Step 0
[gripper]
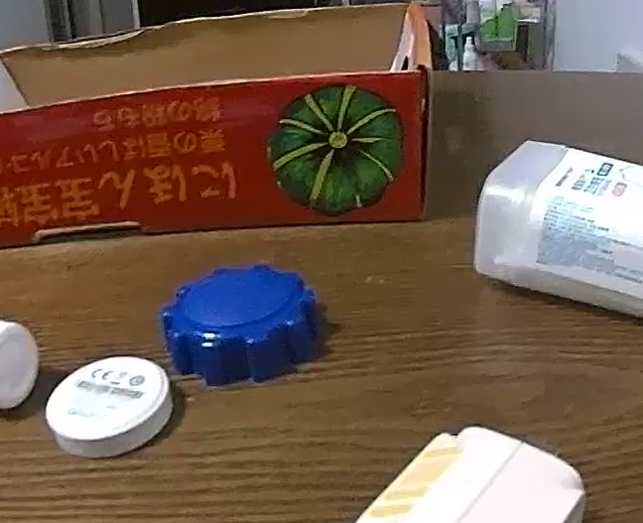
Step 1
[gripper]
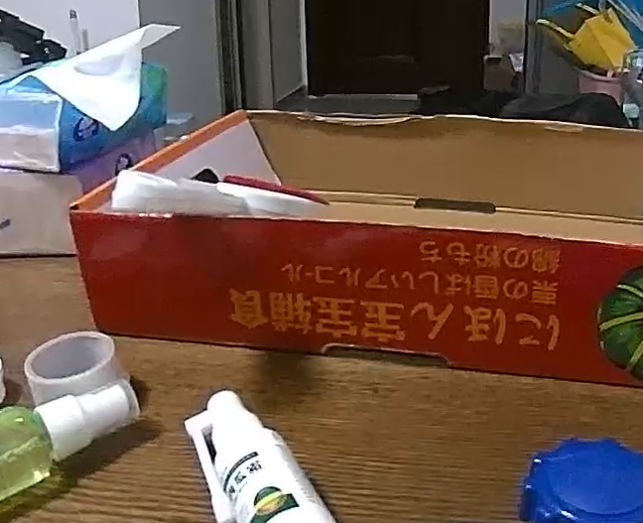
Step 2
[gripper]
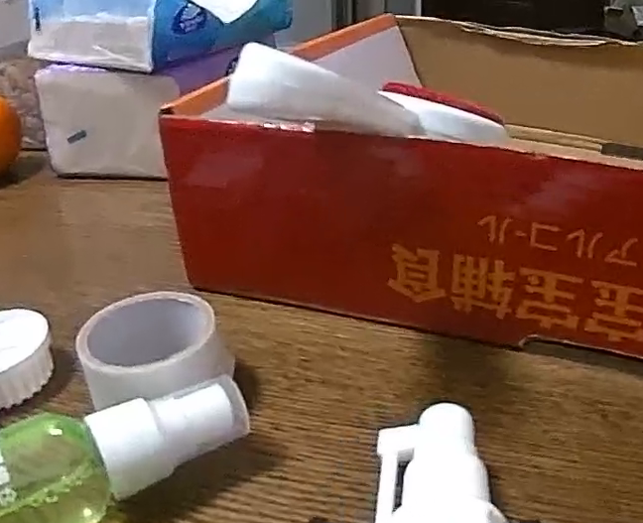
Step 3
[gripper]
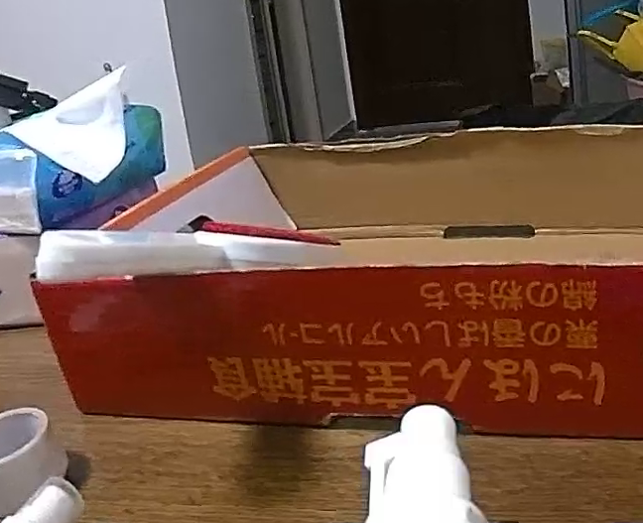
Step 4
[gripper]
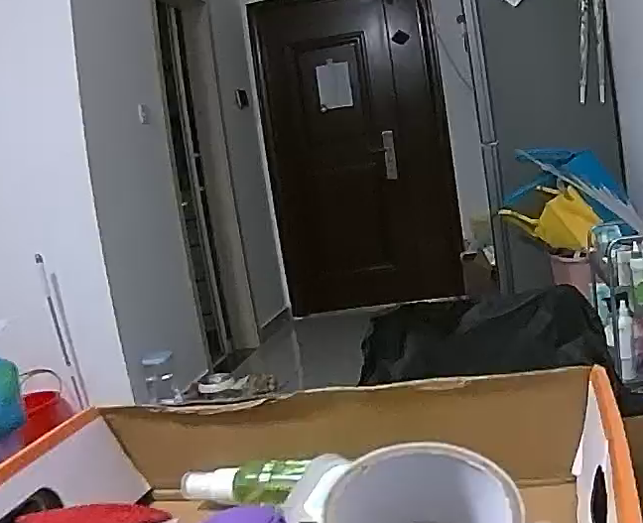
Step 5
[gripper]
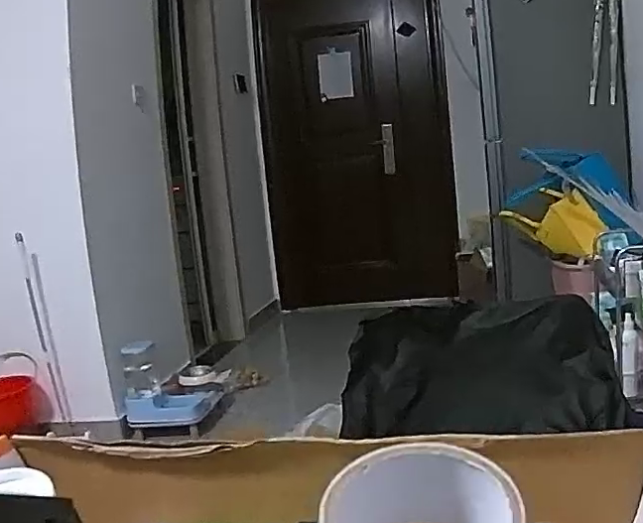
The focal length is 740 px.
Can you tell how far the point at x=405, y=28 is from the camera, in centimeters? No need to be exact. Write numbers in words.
four hundred forty-two centimetres
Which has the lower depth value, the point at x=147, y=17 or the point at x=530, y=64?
the point at x=530, y=64
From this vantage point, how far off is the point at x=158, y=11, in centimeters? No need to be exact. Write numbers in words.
three hundred thirty-eight centimetres
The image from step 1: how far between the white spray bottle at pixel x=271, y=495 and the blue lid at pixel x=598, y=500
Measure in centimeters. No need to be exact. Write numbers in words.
eleven centimetres
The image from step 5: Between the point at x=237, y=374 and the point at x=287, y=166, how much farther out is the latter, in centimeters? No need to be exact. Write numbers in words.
one hundred forty-six centimetres
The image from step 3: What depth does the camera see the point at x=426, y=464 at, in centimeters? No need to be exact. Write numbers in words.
fourteen centimetres
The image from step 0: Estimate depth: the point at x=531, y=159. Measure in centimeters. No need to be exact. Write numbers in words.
twenty-eight centimetres
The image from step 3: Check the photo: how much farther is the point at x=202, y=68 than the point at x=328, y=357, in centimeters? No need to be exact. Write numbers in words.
two hundred sixty-nine centimetres
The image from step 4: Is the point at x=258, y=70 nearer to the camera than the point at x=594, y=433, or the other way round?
the point at x=594, y=433
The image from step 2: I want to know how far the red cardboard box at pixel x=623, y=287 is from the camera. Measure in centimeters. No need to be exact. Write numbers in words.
twenty-one centimetres
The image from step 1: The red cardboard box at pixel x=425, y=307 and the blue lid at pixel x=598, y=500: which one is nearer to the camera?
the blue lid
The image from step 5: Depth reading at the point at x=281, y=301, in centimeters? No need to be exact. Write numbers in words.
four hundred eighty-four centimetres
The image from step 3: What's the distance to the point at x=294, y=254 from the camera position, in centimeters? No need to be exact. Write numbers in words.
thirty-three centimetres
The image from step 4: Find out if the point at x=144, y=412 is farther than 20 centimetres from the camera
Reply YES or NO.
YES
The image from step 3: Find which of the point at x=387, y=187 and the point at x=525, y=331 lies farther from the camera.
the point at x=387, y=187
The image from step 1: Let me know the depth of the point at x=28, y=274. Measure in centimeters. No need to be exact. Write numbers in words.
forty-nine centimetres
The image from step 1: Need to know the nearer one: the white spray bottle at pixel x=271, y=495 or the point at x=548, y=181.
the white spray bottle at pixel x=271, y=495
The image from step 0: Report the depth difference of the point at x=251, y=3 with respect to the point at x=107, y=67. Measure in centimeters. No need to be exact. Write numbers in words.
four hundred five centimetres
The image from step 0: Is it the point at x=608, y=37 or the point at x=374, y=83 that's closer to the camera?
the point at x=374, y=83
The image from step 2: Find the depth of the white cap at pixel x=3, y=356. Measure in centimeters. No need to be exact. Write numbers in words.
twenty-three centimetres
